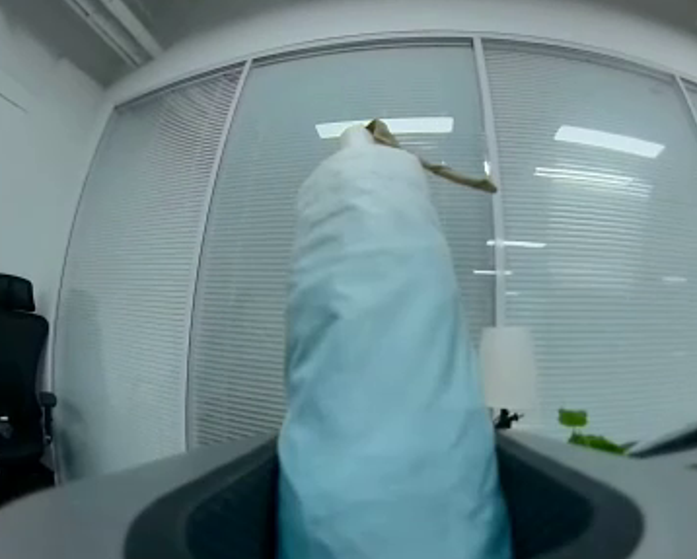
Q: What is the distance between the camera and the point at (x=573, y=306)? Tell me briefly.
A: It's about 764 mm away.
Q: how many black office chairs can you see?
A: there's one, partly in view on the left.
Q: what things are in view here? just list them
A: pale blue wrapped fabric object with a tan strap, black chair, blinds behind glass, green leaves, white cylinder, gripper
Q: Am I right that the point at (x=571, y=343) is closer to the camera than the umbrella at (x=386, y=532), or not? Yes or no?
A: no
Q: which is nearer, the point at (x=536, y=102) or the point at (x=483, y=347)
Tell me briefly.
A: Closer: the point at (x=483, y=347)
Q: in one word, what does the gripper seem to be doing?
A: grasping
